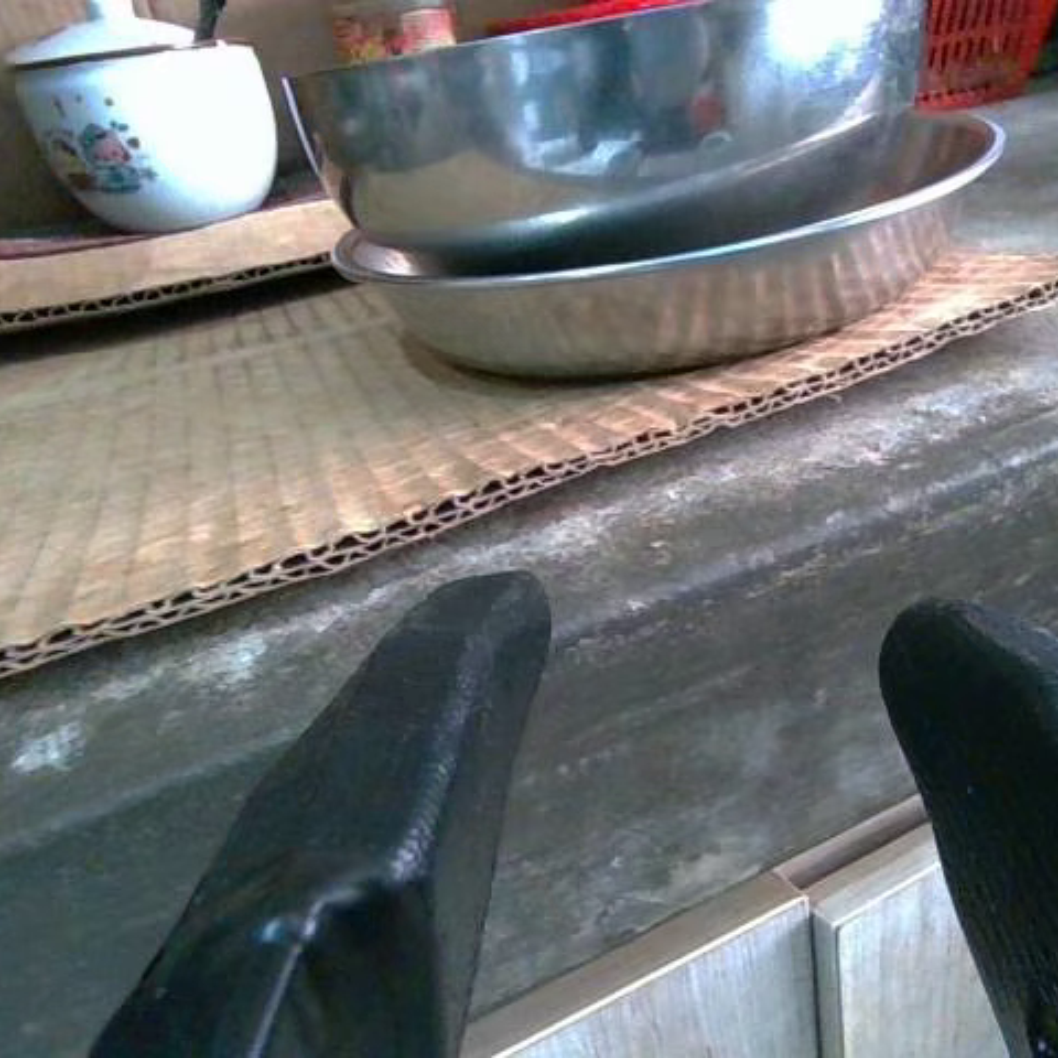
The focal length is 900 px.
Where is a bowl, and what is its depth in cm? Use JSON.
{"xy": [741, 298], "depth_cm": 17.3}
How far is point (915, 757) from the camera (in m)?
0.096
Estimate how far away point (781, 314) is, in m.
0.180
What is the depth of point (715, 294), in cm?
17.0
